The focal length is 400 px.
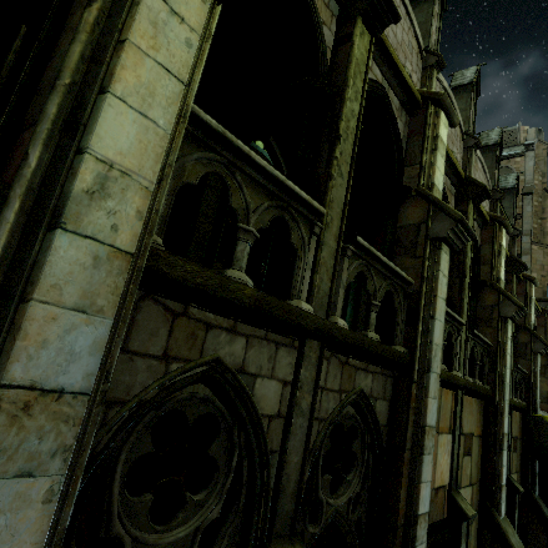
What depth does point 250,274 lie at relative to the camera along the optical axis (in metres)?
31.1

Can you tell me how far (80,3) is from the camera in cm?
320

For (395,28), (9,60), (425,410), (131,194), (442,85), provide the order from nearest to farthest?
(131,194), (9,60), (425,410), (395,28), (442,85)

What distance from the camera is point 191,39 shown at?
3111 mm

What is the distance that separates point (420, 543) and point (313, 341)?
12.9 ft

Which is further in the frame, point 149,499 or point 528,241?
point 528,241

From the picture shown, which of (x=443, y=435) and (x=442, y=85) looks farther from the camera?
(x=442, y=85)

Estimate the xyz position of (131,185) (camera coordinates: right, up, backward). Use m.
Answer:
(-0.92, 0.58, -2.72)

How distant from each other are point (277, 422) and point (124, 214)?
9.42ft

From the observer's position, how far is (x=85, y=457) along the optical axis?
262 cm

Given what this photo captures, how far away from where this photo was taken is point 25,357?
2.24 m

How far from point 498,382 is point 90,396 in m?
11.5

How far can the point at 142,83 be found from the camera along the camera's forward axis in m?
2.80

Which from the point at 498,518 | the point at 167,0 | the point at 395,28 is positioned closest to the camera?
the point at 167,0

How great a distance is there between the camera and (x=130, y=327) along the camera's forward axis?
3234 millimetres

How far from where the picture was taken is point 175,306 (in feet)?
11.6

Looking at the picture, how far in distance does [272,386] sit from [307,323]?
800 millimetres

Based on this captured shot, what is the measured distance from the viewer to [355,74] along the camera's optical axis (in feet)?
19.4

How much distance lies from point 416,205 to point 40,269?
6.76 m

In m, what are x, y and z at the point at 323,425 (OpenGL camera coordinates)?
(0.65, -1.93, -5.04)

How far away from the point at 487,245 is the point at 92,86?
1247 cm

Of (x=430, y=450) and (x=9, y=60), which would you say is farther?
(x=430, y=450)

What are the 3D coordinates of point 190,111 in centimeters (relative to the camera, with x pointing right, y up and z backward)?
(-70, 138, -351)
